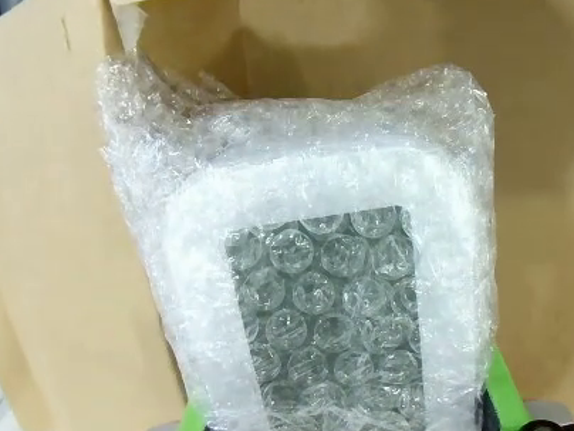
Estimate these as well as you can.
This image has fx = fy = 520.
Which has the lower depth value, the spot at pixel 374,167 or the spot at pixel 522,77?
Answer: spot at pixel 374,167
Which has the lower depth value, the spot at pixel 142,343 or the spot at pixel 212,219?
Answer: spot at pixel 212,219
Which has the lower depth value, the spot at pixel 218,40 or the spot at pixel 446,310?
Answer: spot at pixel 446,310
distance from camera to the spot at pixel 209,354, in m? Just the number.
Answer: 0.110
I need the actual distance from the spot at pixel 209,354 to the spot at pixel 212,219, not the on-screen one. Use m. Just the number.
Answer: 0.031
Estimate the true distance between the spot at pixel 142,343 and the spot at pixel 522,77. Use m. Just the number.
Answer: 0.161
